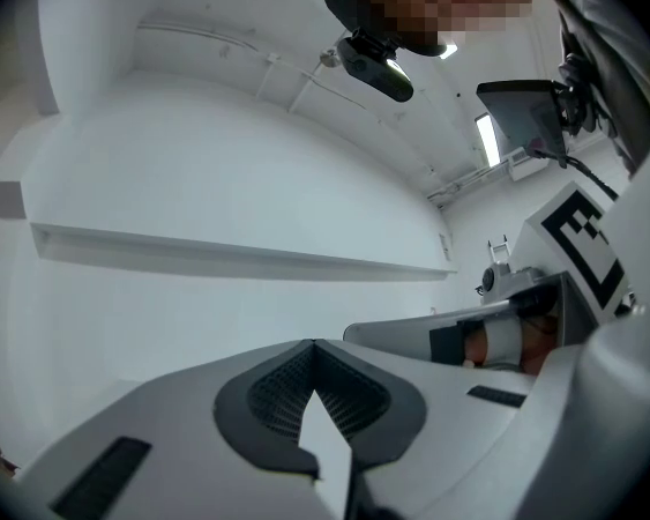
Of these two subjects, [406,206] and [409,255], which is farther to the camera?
[406,206]

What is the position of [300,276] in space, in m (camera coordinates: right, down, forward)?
(-0.177, 0.124, 1.261)

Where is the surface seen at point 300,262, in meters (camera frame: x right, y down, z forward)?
(-0.181, 0.022, 1.288)

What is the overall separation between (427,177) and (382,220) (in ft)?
5.787

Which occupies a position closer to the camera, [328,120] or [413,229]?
[328,120]

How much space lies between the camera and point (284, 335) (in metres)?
1.082

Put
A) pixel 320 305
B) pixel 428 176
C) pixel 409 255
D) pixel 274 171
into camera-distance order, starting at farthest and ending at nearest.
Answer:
pixel 428 176 → pixel 409 255 → pixel 320 305 → pixel 274 171

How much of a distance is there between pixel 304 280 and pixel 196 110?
1526 millimetres

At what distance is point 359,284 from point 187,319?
138.2 cm

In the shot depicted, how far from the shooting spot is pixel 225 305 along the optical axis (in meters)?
0.901

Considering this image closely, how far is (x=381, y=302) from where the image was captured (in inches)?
69.92

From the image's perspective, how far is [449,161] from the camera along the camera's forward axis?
7.620ft

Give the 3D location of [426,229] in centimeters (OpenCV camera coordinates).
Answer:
(169.2, -50.1, 267.6)

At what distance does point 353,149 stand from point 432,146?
1.262 meters

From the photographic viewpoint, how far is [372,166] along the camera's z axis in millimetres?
2082

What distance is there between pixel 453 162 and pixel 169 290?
12.555 feet

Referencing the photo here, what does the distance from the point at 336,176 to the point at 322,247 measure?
79.0 centimetres

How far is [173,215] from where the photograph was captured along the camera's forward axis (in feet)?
2.248

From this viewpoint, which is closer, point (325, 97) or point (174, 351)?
point (174, 351)

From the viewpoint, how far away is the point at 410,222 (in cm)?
232.7

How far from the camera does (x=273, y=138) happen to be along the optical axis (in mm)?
1196

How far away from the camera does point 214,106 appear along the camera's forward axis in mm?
918

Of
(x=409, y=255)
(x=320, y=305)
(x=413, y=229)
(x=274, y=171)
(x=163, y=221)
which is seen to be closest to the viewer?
(x=163, y=221)
